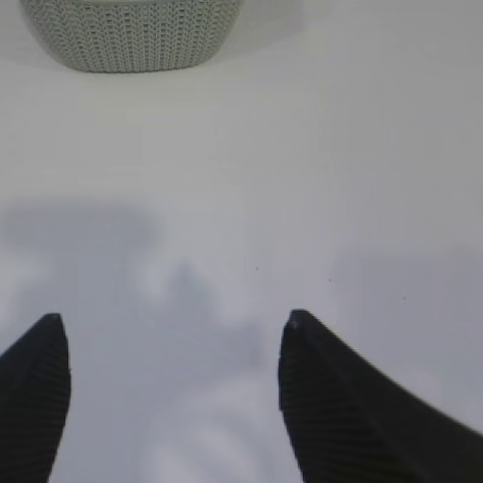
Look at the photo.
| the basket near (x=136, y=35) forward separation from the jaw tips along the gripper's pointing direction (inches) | 8.8 |
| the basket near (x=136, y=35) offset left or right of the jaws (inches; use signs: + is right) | -0.7 |
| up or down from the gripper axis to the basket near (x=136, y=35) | up |
